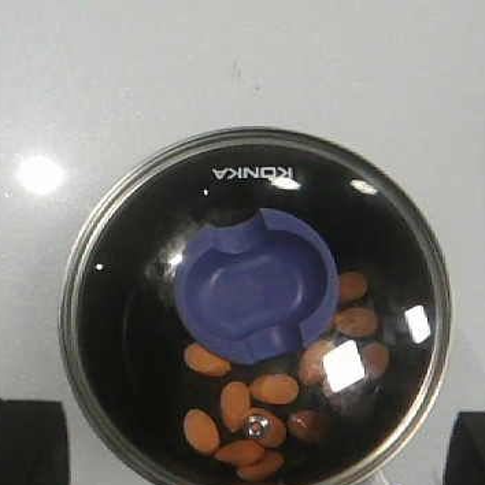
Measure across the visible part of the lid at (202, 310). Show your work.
Actual span: about 16.9 cm
Edges: (64, 290), (445, 347)
Span in pixels = sqrt((445 - 64)^2 + (347 - 290)^2) = 385 px
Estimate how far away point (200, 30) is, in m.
0.424
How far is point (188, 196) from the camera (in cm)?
30.6
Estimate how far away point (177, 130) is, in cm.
41.1
